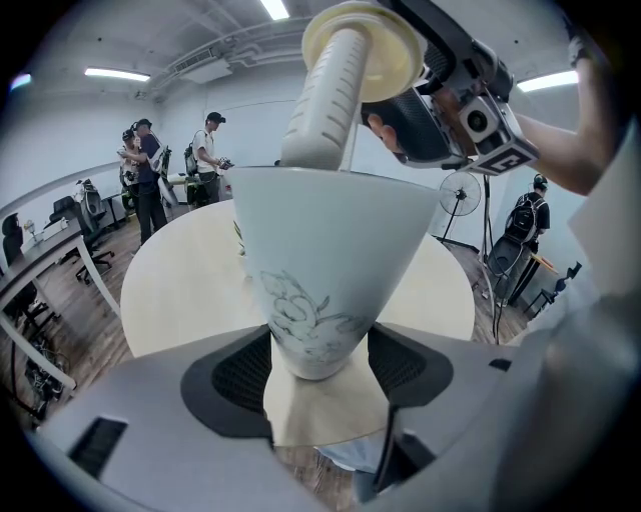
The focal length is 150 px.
The spot at (428, 324) has a depth from the camera of 18.1 centimeters.
Of the spot at (419, 139) and the spot at (192, 233), nearest the camera position is the spot at (419, 139).
The nearer to the camera, of the spot at (443, 287) and the spot at (451, 201), is the spot at (443, 287).
The z-distance from the camera to the spot at (407, 286) is 25.3 centimeters.
The direct distance between the spot at (428, 324) and the spot at (407, 286) works out to 8.4 centimeters.
